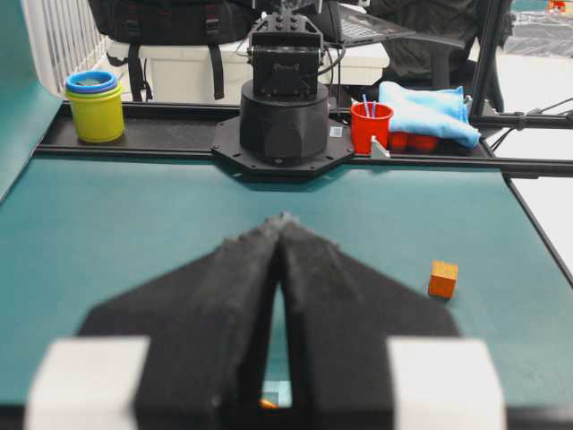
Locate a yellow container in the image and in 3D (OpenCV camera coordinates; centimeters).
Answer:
(95, 107), at (-26.5, -15.1, 83.3)

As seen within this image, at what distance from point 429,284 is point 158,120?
0.562 meters

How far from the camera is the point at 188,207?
0.718 m

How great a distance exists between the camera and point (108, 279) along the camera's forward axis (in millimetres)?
595

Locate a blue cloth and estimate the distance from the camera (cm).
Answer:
(425, 113), 88.0 cm

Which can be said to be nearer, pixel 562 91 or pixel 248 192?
pixel 248 192

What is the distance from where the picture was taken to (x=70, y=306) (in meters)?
0.559

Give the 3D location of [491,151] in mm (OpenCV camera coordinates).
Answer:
(327, -90, 864)

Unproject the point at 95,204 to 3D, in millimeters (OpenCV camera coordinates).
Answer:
(-229, -8, 721)

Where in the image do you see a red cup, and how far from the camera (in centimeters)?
(372, 125), 81.6 centimeters

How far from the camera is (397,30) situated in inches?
56.22

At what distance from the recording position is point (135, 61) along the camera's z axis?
1.316 metres

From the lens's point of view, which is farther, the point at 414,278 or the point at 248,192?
the point at 248,192

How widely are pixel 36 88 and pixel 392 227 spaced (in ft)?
1.859

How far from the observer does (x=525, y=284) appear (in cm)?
60.0

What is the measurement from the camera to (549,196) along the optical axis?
801mm

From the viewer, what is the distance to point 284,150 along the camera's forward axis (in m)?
0.756

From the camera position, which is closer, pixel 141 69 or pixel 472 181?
pixel 472 181

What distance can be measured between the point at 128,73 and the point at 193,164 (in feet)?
2.178

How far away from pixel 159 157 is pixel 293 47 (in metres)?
0.267
